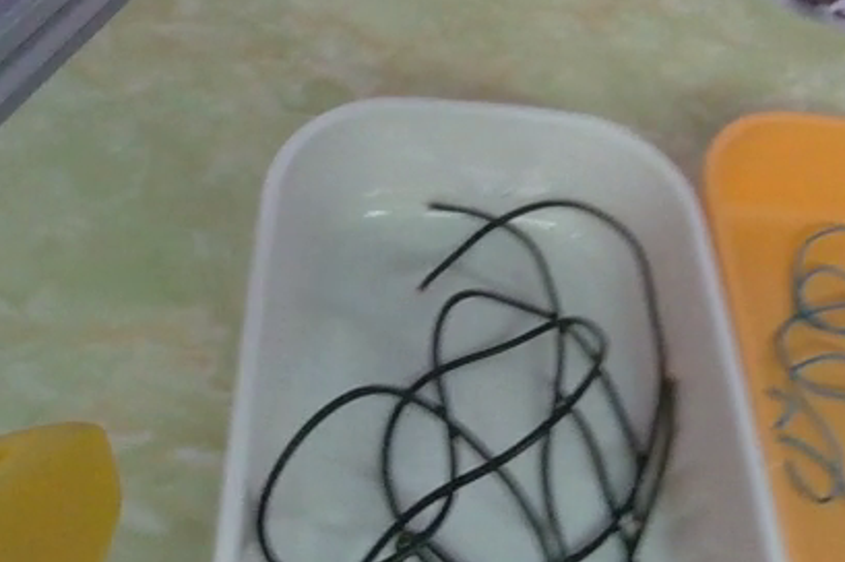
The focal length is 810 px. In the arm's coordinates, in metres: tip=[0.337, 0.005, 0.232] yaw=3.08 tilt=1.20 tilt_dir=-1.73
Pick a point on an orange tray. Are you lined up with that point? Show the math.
Orange tray: at (819, 147)
Going straight down, the gripper lands: below the image
Offset right in the image ~ 0.179 m
Offset up in the image ~ 0.203 m
Image right, in the arm's axes = (cos(yaw), sin(yaw)) = (cos(3.08), sin(3.08)) = (-0.998, 0.062)
Image up, in the arm's axes = (-sin(yaw), cos(yaw)) = (-0.062, -0.998)
Move = offset right * image right + offset up * image up = 0.179 * (-0.998, 0.062) + 0.203 * (-0.062, -0.998) = (-0.191, -0.191) m
New position = tip + move = (0.337, 0.005) + (-0.191, -0.191) = (0.146, -0.186) m
Length of the move = sqrt((-0.191)**2 + (-0.191)**2) = 0.270 m
Lined up (within 0.02 m)? 0.270 >= 0.02, so no
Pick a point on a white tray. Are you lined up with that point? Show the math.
White tray: at (294, 269)
Going straight down, the gripper lands: below the image
Offset right in the image ~ -0.041 m
Offset up in the image ~ 0.122 m
Image right, in the arm's axes = (cos(yaw), sin(yaw)) = (cos(3.08), sin(3.08)) = (-0.998, 0.062)
Image up, in the arm's axes = (-sin(yaw), cos(yaw)) = (-0.062, -0.998)
Move = offset right * image right + offset up * image up = -0.041 * (-0.998, 0.062) + 0.122 * (-0.062, -0.998) = (0.033, -0.124) m
New position = tip + move = (0.337, 0.005) + (0.033, -0.124) = (0.370, -0.119) m
Length of the move = sqrt(0.033**2 + (-0.124)**2) = 0.128 m
Lined up (within 0.02 m)? 0.128 >= 0.02, so no
